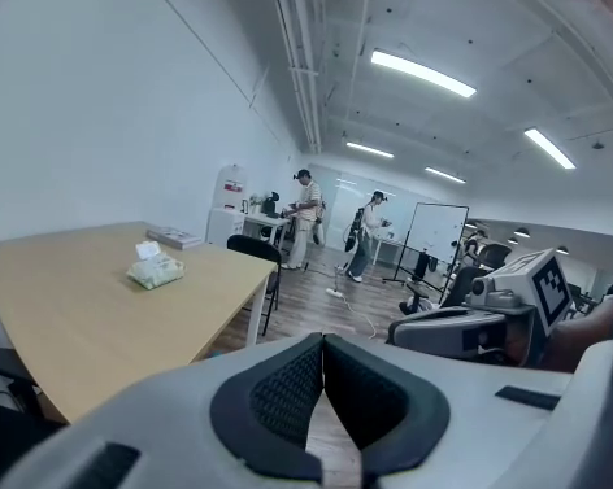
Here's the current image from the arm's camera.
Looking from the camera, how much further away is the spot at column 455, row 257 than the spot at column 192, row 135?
approximately 3.5 feet
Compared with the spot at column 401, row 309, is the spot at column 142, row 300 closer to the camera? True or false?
true
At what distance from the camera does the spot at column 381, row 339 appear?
approximately 6.1 feet
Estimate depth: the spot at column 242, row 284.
approximately 2.5 feet
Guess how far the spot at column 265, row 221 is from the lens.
approximately 9.4 feet
